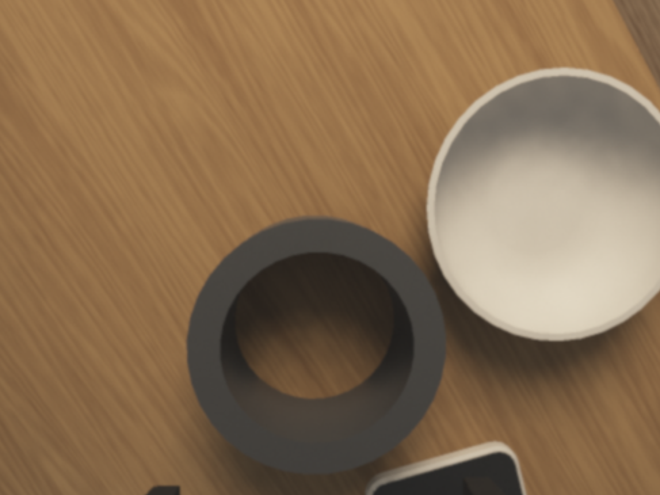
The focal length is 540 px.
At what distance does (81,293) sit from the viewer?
9.97 inches

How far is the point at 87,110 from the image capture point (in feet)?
0.81

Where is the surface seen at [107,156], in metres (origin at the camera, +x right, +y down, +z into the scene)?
(-0.102, -0.042, 0.248)

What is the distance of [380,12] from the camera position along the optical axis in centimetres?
24.9

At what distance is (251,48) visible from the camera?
247mm

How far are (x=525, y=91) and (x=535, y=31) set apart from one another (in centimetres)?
4.0

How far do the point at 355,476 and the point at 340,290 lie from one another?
9.3cm

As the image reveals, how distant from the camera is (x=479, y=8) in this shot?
0.823 feet

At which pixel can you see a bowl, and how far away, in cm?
(559, 204), 25.7 cm

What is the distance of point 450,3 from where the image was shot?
0.820 ft

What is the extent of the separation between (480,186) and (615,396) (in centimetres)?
12.7

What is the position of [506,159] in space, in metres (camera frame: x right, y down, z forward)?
(0.083, -0.042, 0.254)

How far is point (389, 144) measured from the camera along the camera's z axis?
254 mm

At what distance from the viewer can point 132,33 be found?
0.800ft

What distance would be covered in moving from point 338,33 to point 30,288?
7.26 inches
